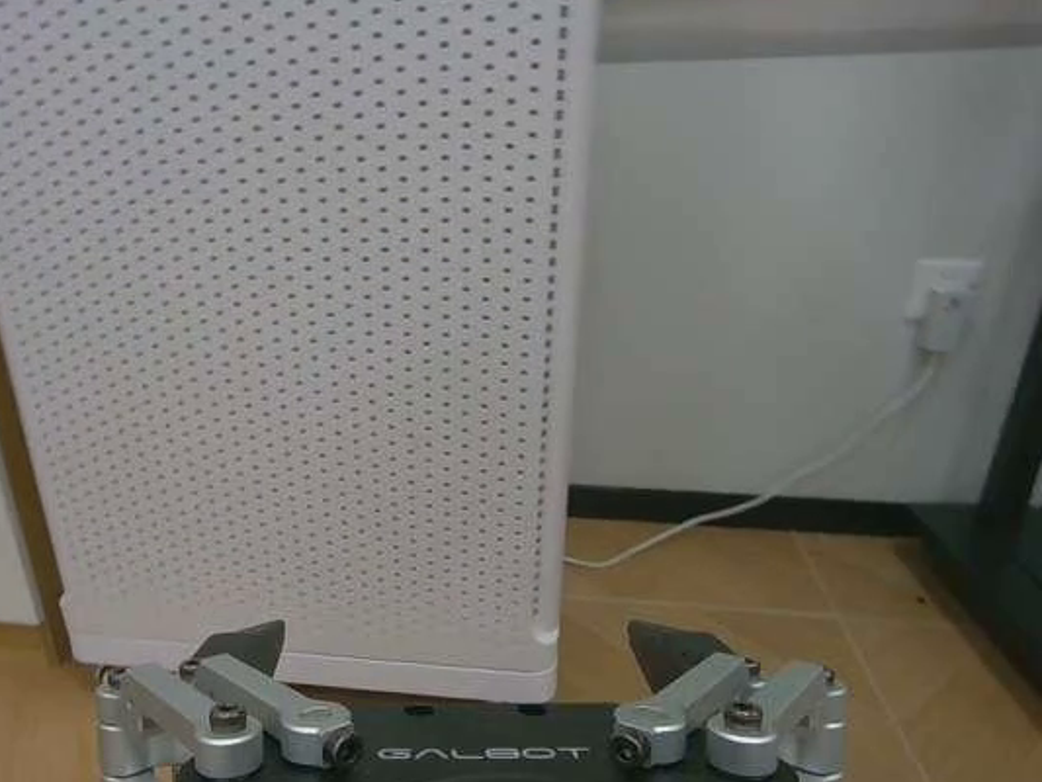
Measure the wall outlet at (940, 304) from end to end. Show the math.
Actual size ≈ 12.4 cm
Opposite edges: (929, 351), (952, 260)
Size in pixels = sqrt((952 - 929)^2 + (351 - 260)^2) = 94 px
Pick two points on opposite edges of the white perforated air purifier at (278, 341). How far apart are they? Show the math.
Actual size ≈ 52.6 cm
Opposite edges: (4, 341), (571, 341)
Size in pixels = 571 - 4 = 567 px
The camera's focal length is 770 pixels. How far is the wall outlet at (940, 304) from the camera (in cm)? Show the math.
Depth = focal length * actual size / size in pixels = 770 * 12.4 / 94 = 101.6 cm
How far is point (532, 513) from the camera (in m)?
0.714
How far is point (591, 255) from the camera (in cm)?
108.5
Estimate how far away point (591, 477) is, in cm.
126.0
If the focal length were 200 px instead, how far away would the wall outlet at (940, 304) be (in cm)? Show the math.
Depth = focal length * actual size / size in pixels = 200 * 12.4 / 94 = 26.4 cm
